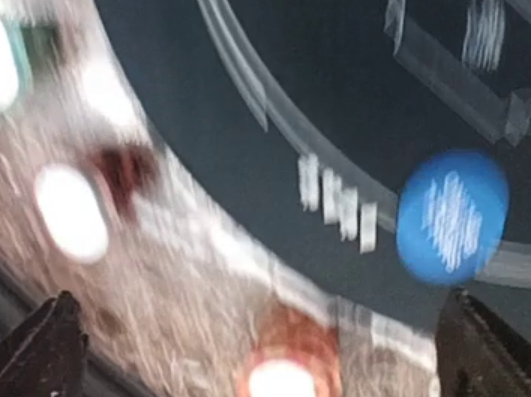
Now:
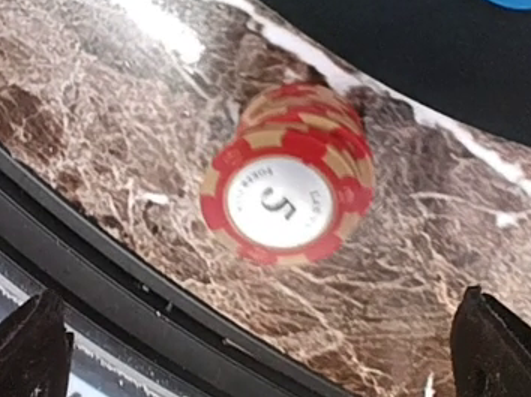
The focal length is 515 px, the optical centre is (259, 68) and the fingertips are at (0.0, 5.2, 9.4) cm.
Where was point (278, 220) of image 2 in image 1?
out of view
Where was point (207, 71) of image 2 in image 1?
[240, 314]
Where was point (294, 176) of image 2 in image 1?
[292, 374]
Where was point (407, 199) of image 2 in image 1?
[367, 385]
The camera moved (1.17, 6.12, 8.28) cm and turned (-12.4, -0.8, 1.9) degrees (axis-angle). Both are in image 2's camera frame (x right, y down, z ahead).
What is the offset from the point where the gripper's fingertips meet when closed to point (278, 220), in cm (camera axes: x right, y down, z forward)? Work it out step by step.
Match in image 1: out of view, so can't triangulate
Estimated depth ≈ 12.4 cm
Right of the camera = (x − centre x) × depth / focal length = (278 − 259) × 12.4 / 515 = 0.5 cm
Down from the camera = (y − centre y) × depth / focal length = (220 − 68) × 12.4 / 515 = 3.7 cm
Offset = (right, down, depth) − fingertips = (0.5, 3.7, 12.4) − (0.0, 5.2, 9.4) = (0.5, -1.5, 3.0) cm
Would the fingertips close on that exact spot? no
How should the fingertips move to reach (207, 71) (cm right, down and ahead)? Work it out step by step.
Match in image 1: (240, 314)
Lens distortion: too large to triangulate
Estimated depth ≈ 15.4 cm
Right of the camera = (x − centre x) × depth / focal length = (207 − 259) × 15.4 / 515 = -1.6 cm
Down from the camera = (y − centre y) × depth / focal length = (71 − 68) × 15.4 / 515 = 0.1 cm
Offset = (right, down, depth) − fingertips = (-1.6, 0.1, 15.4) − (0.0, 5.2, 9.4) = (-1.6, -5.1, 6.0) cm
Would the fingertips close on that exact spot? no
